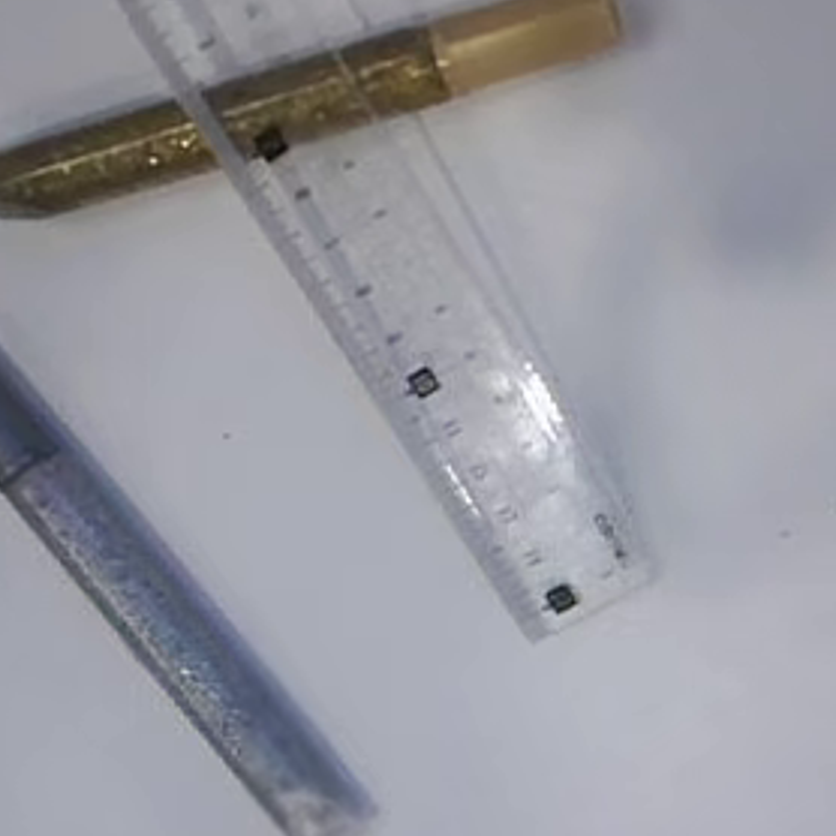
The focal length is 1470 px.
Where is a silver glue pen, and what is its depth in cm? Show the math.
Location: (130, 575)
Endpoints: (105, 615), (175, 558)
Apparent size = √((175 - 105)² + (615 - 558)²) = 90 px
Actual size ≈ 1.8 cm
Depth = focal length × actual size / apparent size = 1470 × 1.8 / 90 = 29.4 cm
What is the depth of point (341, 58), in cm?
26.9
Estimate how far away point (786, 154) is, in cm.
26.9
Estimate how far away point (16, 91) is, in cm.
28.8
